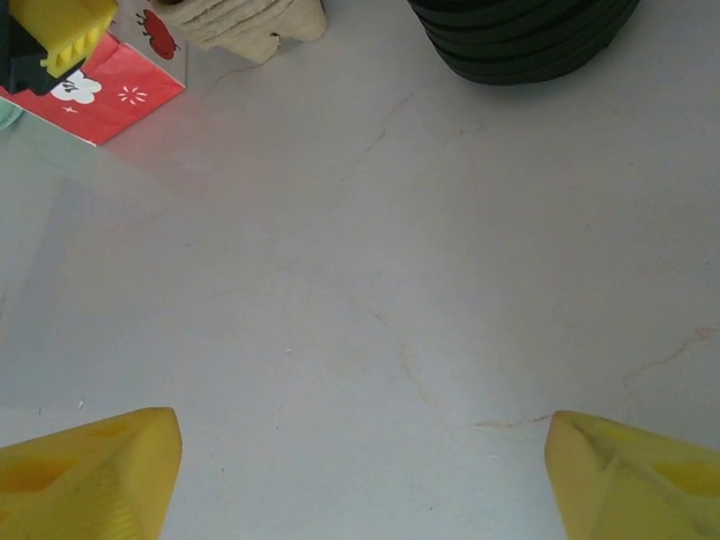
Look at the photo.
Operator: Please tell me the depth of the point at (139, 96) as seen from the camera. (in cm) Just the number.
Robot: 34.0
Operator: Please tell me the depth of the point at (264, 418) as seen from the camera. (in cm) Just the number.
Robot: 22.5
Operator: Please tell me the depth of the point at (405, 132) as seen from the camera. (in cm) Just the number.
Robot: 23.2
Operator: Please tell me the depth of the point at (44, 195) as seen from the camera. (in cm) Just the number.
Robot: 41.5
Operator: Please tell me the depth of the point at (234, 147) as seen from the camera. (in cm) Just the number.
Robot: 29.7
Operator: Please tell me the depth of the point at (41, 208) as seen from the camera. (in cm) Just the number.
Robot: 41.1
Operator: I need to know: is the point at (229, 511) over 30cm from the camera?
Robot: no
